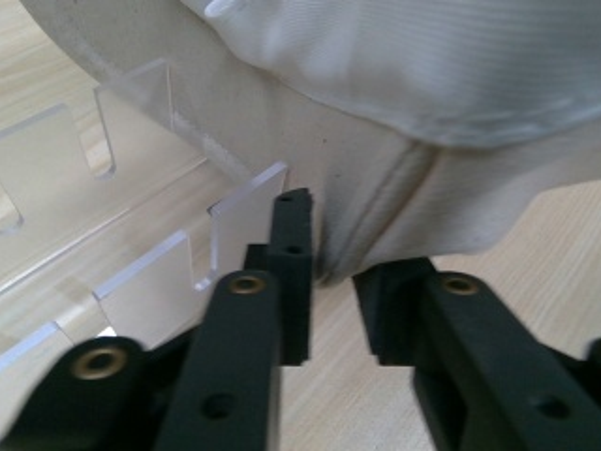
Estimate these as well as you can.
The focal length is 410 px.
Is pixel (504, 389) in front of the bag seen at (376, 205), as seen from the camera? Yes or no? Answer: yes
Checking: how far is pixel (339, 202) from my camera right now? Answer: 3.5 inches
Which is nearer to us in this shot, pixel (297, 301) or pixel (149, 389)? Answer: pixel (149, 389)
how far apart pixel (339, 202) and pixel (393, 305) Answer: 1.0 inches
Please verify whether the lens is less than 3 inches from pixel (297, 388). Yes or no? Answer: no
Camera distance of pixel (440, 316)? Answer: 2.7 inches
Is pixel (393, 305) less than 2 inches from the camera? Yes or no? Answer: no
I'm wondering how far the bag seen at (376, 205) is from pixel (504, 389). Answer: 1.5 inches
